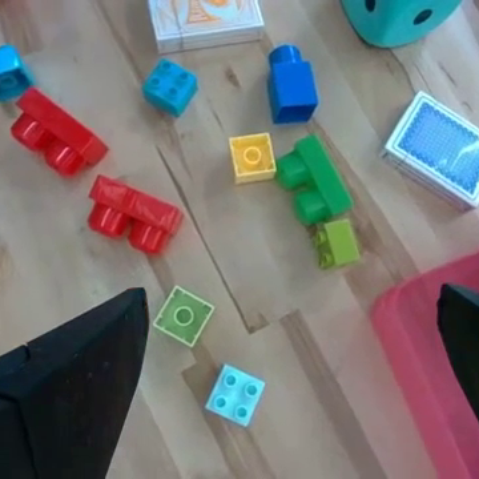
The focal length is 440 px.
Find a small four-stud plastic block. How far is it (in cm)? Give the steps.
Location: (236, 393)
Endpoints: (226, 416), (245, 374)
Span in pixels = sqrt((245 - 226)**2 + (416 - 374)**2) = 46 px
Actual span ~ 3.1 cm
Distance = focal length * actual span / span in pixels = 440 * 3.1 / 46 = 29.7 cm
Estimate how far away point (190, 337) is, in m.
0.304
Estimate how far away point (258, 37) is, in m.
0.379
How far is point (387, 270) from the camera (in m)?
0.353
